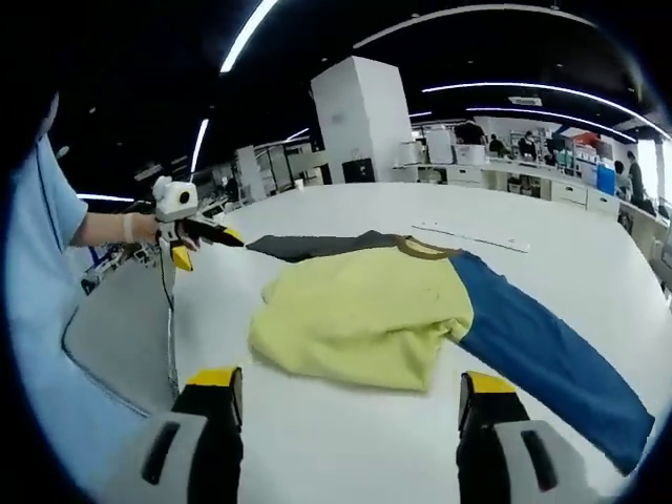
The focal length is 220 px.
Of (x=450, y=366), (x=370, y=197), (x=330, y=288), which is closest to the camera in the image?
(x=450, y=366)

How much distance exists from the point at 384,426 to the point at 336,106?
3386 millimetres

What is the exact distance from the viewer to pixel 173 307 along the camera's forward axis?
1.247 feet

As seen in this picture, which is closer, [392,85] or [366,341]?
[366,341]

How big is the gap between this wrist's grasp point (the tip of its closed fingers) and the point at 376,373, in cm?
7.4

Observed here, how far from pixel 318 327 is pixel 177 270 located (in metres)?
0.65

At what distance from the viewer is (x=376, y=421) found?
0.504 ft

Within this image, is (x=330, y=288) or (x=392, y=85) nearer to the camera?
(x=330, y=288)

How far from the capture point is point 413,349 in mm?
193

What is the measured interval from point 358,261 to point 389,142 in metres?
2.85

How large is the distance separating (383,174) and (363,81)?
4.468 feet

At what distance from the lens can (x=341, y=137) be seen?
8.866 feet

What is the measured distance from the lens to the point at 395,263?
0.37 metres

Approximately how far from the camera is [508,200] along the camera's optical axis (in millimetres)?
647

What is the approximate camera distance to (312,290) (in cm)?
31.9

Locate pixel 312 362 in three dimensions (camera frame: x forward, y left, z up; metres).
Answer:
(0.211, 0.036, -0.095)

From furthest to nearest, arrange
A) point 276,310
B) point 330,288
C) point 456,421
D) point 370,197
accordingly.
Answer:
1. point 370,197
2. point 330,288
3. point 276,310
4. point 456,421

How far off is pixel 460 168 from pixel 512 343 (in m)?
2.26

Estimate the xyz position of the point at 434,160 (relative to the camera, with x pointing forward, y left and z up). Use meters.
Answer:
(2.112, -0.957, 1.222)

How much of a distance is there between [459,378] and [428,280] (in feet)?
0.54

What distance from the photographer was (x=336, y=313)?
0.861 ft

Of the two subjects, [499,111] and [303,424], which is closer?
[303,424]

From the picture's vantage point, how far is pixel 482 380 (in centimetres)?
8.1

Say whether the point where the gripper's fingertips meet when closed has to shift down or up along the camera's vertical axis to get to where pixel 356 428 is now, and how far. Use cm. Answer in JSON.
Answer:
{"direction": "down", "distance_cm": 7.7}

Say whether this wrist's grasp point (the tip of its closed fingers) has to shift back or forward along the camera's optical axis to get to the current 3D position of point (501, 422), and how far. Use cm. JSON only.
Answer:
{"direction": "back", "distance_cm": 7.7}

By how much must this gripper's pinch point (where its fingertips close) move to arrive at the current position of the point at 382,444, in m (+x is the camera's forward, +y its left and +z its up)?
(0.006, -0.016, -0.083)

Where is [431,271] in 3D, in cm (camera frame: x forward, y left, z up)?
(33.1, -13.0, -0.2)
